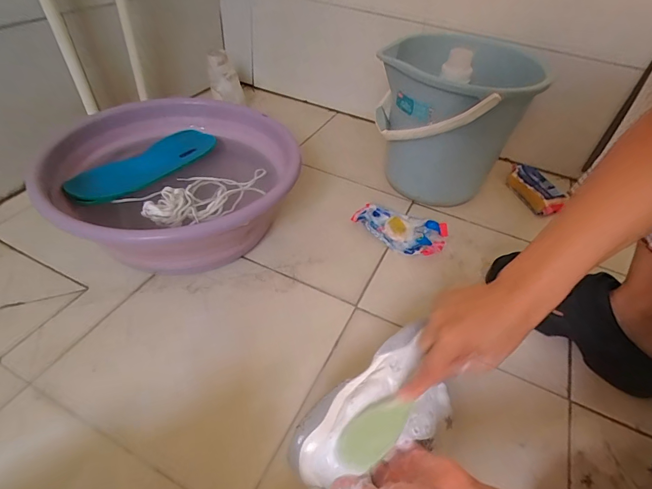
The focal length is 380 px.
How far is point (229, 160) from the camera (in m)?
0.552
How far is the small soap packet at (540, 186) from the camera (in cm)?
79.7
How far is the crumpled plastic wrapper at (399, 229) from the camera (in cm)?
69.0
